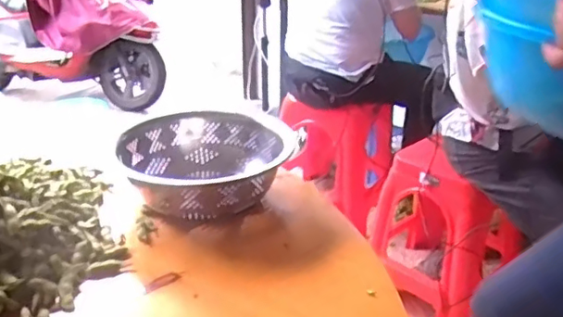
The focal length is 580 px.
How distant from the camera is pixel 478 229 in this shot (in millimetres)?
1511

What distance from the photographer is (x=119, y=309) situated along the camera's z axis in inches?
22.79

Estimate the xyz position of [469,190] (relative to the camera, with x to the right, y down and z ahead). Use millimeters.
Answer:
(485, 82, 1486)

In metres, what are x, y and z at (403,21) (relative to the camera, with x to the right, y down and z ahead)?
(0.412, -0.462, 1.951)

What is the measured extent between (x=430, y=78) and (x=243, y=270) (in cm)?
110.6

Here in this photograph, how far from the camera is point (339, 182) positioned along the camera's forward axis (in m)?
2.099

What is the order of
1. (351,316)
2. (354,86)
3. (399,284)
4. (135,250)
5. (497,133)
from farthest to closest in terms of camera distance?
(354,86) → (399,284) → (497,133) → (135,250) → (351,316)

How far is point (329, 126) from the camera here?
2.037 m

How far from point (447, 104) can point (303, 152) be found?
1073mm

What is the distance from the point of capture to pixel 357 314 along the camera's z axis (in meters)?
0.573

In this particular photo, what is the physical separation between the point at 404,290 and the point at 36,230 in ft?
4.169

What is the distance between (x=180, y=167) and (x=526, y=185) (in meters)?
0.907

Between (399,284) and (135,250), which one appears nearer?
(135,250)

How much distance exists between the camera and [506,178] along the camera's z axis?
1.412 m

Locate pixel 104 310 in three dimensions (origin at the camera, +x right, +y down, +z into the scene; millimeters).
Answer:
(-178, 152, 579)

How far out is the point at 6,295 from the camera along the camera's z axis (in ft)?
1.850

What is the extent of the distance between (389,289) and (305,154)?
6.336ft

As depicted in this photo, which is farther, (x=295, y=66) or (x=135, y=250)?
(x=295, y=66)

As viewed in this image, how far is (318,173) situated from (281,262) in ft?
6.236

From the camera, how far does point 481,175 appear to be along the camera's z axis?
1.451 meters

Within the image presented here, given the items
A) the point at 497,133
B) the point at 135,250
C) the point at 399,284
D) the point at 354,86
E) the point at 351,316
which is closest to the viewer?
the point at 351,316

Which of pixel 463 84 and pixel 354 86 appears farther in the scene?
pixel 354 86

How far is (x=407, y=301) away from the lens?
1.699m
